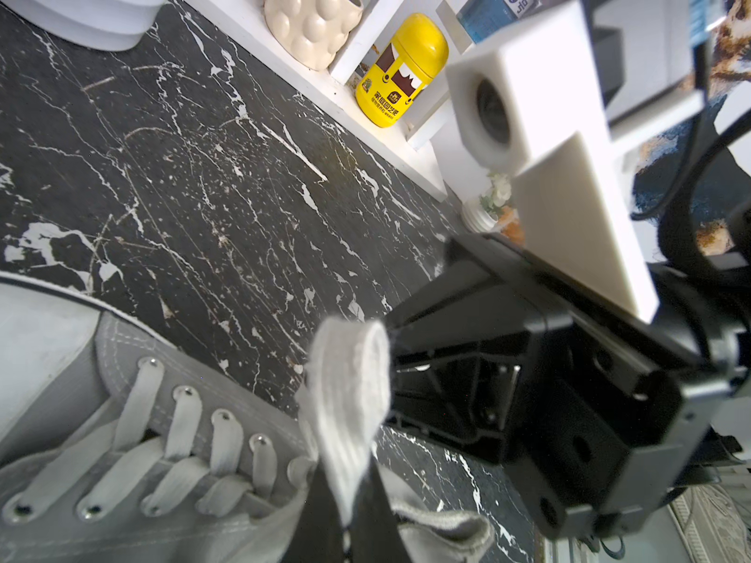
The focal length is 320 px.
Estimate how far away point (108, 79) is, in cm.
21.0
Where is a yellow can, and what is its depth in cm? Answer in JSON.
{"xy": [413, 57], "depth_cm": 38.0}
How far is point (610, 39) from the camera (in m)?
0.081
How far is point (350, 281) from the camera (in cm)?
27.9
